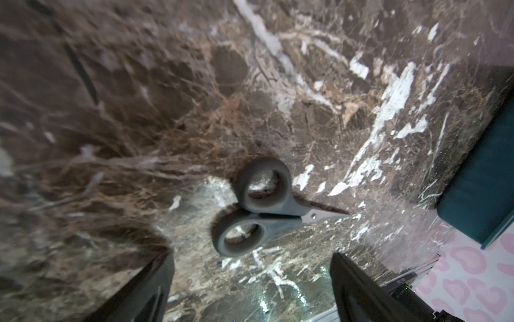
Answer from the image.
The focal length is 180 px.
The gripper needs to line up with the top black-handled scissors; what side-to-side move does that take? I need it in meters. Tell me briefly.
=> From here, 0.015 m to the right.
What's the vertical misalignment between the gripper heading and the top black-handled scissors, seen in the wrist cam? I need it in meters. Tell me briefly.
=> About 0.011 m up.
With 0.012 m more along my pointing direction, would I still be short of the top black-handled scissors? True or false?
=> true
